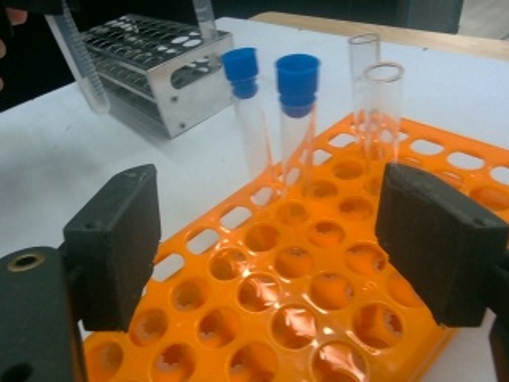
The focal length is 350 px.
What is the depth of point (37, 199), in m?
0.326
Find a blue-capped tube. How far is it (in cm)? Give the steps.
Location: (298, 67)
Edge pixels: (280, 124), (314, 124)
Size in pixels = 314 − 280 = 34 px
Physical size ≈ 1.3 cm
Depth = focal length × physical size / size in pixels = 350 × 1.3 / 34 = 13.4 cm
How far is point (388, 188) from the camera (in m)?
0.094
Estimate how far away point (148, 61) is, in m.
0.333
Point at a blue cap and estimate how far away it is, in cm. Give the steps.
Location: (240, 69)
Edge pixels: (238, 50), (245, 97)
Size in pixels = √((245 − 238)² + (97 − 50)²) = 48 px
Physical size ≈ 2.1 cm
Depth = focal length × physical size / size in pixels = 350 × 2.1 / 48 = 15.3 cm
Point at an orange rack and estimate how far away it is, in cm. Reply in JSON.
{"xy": [285, 304], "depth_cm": 14.7}
